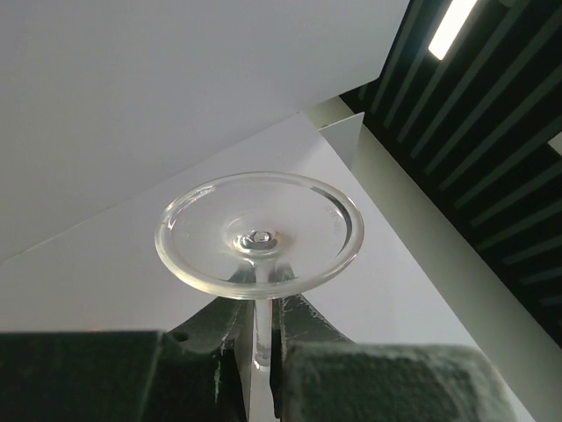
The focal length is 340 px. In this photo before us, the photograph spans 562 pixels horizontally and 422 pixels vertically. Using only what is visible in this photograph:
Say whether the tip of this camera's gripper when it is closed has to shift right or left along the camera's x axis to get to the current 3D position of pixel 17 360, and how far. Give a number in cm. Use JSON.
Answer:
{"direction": "left", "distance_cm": 1.6}

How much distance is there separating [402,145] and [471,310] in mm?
1114

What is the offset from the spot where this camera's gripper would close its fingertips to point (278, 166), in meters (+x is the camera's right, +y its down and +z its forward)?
(-0.009, -0.148, 0.739)

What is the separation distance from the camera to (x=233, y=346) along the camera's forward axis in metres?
0.06

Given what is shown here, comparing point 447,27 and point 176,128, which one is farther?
point 447,27

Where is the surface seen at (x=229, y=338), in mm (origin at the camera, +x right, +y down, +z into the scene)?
(-12, 26, 72)

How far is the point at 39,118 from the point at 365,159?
2.06m

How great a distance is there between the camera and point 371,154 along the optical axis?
2.38 metres

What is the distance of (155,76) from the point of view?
0.60 metres

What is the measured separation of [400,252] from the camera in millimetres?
808

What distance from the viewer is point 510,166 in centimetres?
173.5

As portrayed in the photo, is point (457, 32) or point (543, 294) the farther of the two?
point (543, 294)

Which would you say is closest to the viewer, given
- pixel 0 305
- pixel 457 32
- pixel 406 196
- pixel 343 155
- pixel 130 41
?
pixel 130 41

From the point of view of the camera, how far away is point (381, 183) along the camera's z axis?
2.30 metres

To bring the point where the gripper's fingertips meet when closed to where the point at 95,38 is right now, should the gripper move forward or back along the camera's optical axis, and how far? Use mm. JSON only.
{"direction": "forward", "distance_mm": 349}

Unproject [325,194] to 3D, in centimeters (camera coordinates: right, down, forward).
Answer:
(1.5, -0.8, 13.3)

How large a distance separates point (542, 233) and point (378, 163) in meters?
1.02

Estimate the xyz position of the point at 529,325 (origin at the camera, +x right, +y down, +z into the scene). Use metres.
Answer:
(1.434, 0.653, 1.978)

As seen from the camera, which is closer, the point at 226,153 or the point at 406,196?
the point at 226,153

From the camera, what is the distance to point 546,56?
1.39m

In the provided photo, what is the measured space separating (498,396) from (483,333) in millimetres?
2297

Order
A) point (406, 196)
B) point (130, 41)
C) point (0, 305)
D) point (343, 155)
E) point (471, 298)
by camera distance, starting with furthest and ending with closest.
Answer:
point (406, 196) > point (471, 298) > point (343, 155) > point (0, 305) > point (130, 41)

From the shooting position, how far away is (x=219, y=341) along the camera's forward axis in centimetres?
7.0

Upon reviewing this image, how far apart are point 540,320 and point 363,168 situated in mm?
1397

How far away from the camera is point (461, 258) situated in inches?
83.36

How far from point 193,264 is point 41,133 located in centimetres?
61.3

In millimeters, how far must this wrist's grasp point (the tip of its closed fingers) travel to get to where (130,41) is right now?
537
